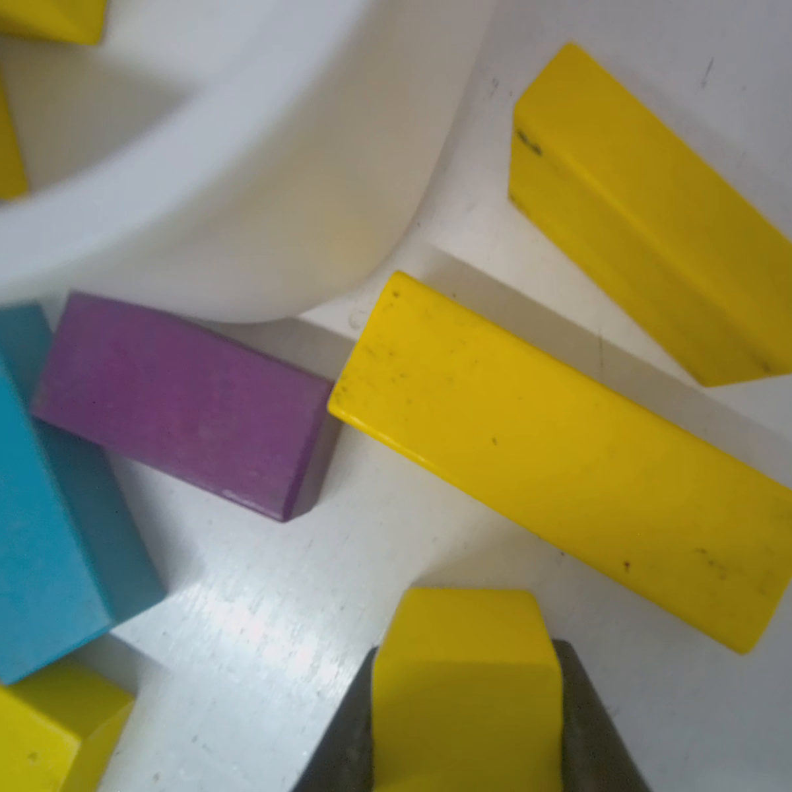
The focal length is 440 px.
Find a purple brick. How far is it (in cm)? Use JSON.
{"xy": [179, 404], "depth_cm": 9.3}
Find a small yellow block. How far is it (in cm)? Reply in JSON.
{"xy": [464, 692], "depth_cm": 7.4}
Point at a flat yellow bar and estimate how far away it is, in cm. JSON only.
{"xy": [571, 459], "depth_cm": 8.8}
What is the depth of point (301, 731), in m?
0.107
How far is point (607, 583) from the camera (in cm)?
10.3
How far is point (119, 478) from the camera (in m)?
0.106
